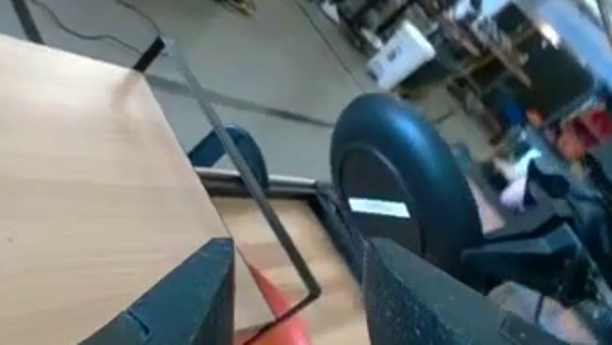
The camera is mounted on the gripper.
The surface at (282, 264) has a depth from the camera of 684 mm.
The surface at (189, 57) appears at a camera distance of 3001 mm.
Seen from the camera, the surface at (449, 191) lies at a depth of 468 mm.
The depth offset of the surface at (296, 49) relative to the surface at (217, 218) is 4176 mm.
In camera coordinates, the surface at (226, 89) has a depth of 3051 mm.
The surface at (282, 264) and the surface at (296, 49) are 3990 mm apart.
